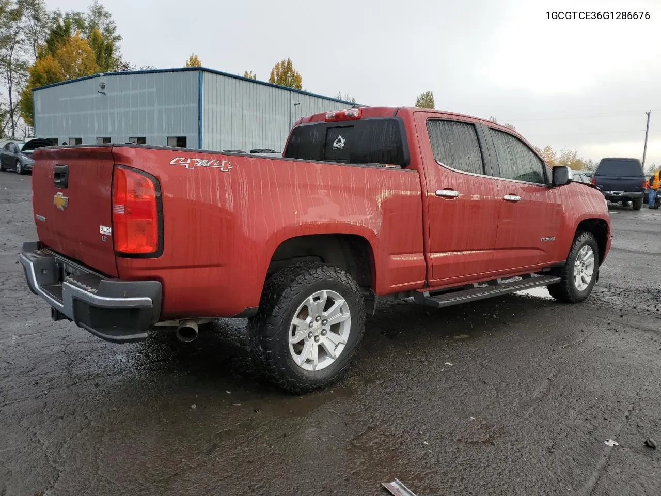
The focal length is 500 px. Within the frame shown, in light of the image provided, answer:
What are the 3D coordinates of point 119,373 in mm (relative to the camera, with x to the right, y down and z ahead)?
(-1500, 894, 3531)

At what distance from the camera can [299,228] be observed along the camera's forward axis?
3.08 meters

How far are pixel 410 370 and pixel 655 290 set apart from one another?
491cm

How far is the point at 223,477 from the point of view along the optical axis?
2.39m

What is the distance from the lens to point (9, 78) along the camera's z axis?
168 ft

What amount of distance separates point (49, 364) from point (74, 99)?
30.4 meters

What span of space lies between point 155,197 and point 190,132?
21.0m

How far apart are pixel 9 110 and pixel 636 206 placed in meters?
58.9

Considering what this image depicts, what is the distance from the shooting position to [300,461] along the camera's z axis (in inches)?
100

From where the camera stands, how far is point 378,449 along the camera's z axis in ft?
8.79

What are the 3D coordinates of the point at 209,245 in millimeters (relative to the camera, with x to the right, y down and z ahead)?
(-663, -16, 2719)

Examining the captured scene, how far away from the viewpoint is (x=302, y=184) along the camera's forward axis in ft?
10.2

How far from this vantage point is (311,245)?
11.5 ft

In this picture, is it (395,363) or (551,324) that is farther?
(551,324)

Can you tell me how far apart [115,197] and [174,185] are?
0.30 m

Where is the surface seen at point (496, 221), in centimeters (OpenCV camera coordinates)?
(152, -24, 456)

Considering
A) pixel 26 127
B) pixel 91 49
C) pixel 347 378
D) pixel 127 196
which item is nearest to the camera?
pixel 127 196

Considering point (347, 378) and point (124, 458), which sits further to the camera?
point (347, 378)

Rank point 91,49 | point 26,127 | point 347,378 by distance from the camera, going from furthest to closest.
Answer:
point 26,127 > point 91,49 > point 347,378

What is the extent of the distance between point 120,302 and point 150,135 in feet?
78.6

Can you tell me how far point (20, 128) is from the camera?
187 ft

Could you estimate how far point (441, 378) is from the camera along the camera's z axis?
366cm
